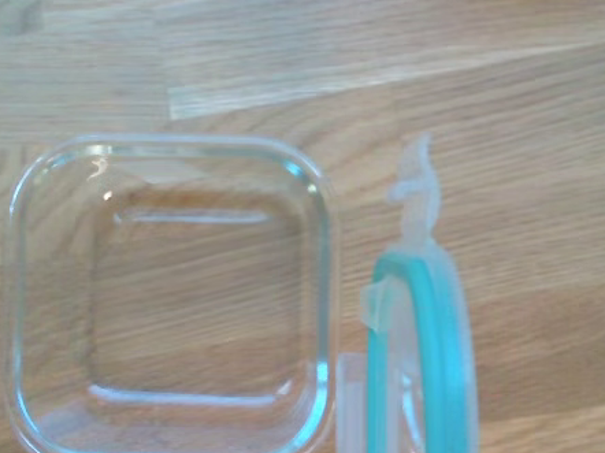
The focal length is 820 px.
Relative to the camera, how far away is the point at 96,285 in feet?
1.21

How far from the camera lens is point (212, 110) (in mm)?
368

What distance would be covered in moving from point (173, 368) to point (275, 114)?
0.402 feet

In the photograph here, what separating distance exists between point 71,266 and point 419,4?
19.5cm

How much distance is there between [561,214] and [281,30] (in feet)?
0.48

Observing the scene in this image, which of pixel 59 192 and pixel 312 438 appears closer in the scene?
pixel 312 438

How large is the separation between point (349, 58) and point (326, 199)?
64mm

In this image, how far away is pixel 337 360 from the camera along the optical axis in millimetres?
359

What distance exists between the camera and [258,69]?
0.37 metres

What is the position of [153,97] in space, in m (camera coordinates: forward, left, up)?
(0.370, 0.067, 0.059)

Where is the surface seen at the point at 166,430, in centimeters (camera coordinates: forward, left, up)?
(36.5, 6.0, -9.0)

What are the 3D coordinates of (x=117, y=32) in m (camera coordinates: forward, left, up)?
(0.371, 0.085, 0.089)

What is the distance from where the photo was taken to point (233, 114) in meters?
0.37

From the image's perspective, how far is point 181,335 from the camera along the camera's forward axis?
365 millimetres

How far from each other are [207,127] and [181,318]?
8.6cm

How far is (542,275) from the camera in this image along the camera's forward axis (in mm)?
359

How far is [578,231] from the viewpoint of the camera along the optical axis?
35.8 centimetres

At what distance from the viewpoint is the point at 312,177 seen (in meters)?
0.36

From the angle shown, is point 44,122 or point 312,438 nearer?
point 312,438

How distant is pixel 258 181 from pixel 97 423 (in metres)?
0.13

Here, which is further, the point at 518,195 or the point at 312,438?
the point at 518,195
